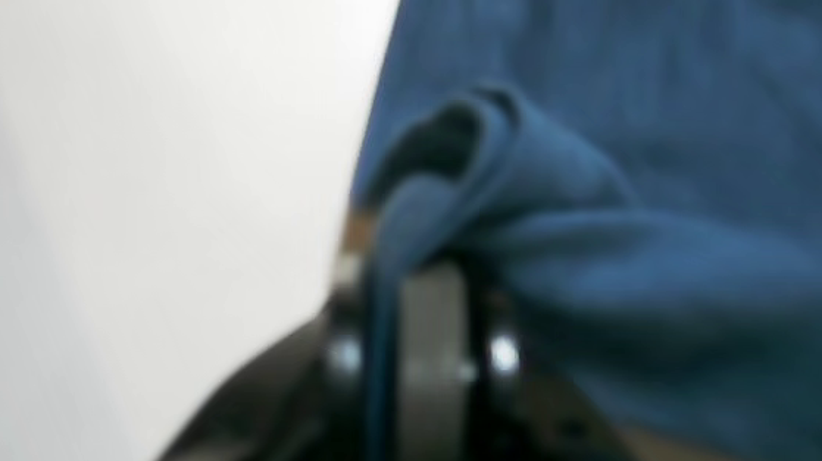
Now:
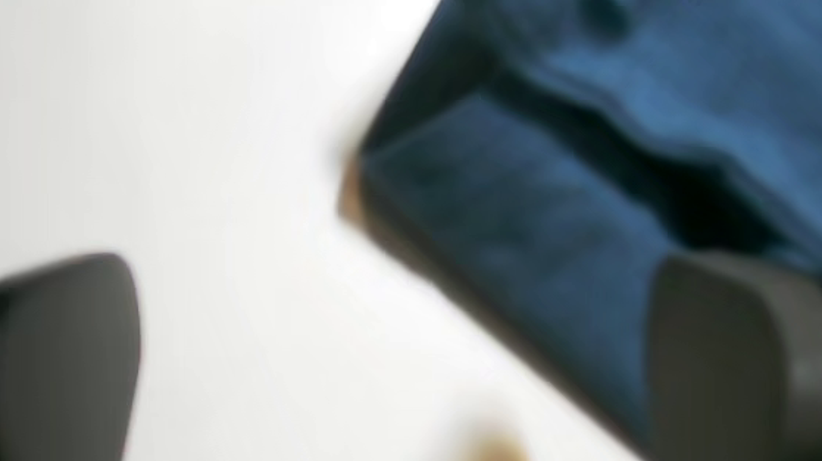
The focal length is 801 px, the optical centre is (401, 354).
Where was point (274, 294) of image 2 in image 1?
[303, 123]
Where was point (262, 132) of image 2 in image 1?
out of view
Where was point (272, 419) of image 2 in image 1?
[319, 219]
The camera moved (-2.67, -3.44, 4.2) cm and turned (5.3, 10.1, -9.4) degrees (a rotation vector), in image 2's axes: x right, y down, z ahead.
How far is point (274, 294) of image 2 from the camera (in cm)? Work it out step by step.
Match in image 1: (303, 123)
Lens distortion: small
Corrected for the turn = (303, 123) rotated by (-5.3, -10.1, 9.4) degrees = (194, 170)
Parallax in y = 170 - 294 = -124 px
Pixels from centre = 170 - 354 = -184 px
Depth = (focal length · move down - pixels from centre · move ahead) / parallax = (801 · (-3.44) - (-184) · 4.2) / (-124) = (-2755.44 - (-772.8)) / (-124) = -1982.64 / (-124) = 16.0 cm
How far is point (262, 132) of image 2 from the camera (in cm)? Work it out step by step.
Match in image 1: out of view, so can't triangulate
Estimated depth ≈ 16.3 cm
